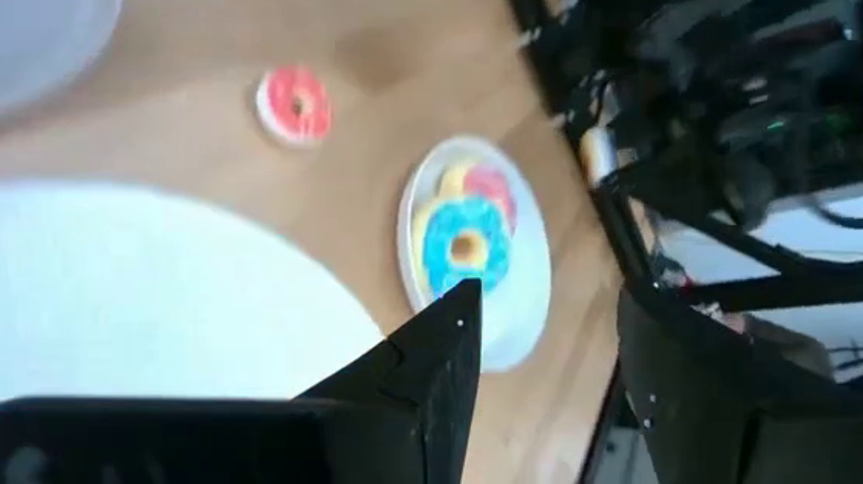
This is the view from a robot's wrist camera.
Which way is the larger blue donut from the gripper, left or right? Tell me briefly. To reach the larger blue donut, the hand has to go left.
Looking down the gripper's axis, how far ahead of the tips is the larger blue donut? Tell me briefly. The approach depth from the fingertips to the larger blue donut is about 24.6 centimetres.
